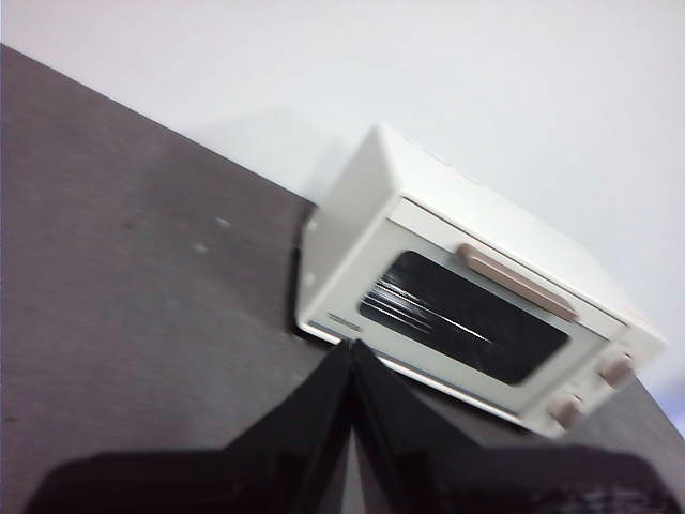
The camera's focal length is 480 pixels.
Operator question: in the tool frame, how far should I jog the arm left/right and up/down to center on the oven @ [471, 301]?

4.6 inches right; 5.4 inches down

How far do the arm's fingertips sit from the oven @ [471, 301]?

about 14.8 inches

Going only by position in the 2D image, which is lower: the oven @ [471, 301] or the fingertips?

the fingertips

